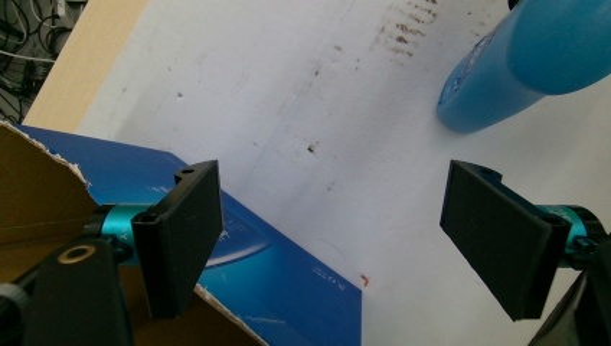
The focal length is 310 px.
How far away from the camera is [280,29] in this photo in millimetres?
318

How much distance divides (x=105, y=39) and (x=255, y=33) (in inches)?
7.47

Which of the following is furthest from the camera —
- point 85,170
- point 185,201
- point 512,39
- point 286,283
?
point 286,283

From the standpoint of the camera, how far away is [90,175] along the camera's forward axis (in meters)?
0.175

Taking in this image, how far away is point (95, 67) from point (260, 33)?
208mm

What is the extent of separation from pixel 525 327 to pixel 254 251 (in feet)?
0.815

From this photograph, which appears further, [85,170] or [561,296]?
[561,296]

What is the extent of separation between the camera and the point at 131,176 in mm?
208

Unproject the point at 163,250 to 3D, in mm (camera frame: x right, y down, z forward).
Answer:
(-32, 17, 70)

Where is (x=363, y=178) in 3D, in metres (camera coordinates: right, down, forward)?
(0.056, 0.005, 0.300)

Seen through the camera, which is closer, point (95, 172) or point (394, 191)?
point (95, 172)

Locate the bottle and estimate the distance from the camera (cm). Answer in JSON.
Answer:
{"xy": [519, 65], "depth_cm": 14.5}

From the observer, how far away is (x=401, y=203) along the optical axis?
29.3cm

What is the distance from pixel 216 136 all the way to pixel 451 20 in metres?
0.254

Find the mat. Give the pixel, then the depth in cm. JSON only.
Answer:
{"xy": [288, 108], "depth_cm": 31.4}

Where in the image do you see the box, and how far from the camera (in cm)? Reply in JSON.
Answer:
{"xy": [274, 274], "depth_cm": 21.6}

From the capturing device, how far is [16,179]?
206mm

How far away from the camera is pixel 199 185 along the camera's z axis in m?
0.090

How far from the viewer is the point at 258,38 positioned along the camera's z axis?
1.057 ft

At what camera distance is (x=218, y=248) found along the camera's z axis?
7.87 inches
